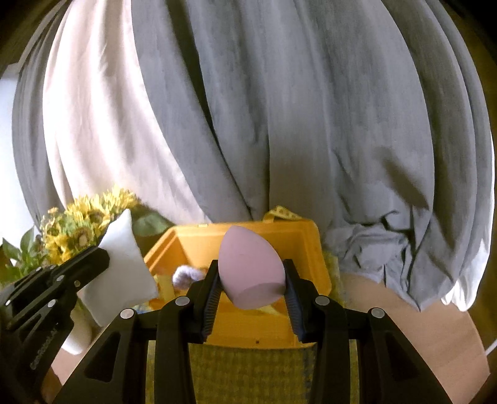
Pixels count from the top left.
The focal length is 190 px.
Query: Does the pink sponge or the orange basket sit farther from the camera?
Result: It would be the orange basket.
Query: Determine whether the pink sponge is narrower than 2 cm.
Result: no
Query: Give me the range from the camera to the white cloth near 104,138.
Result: Depth: 34.1 cm.
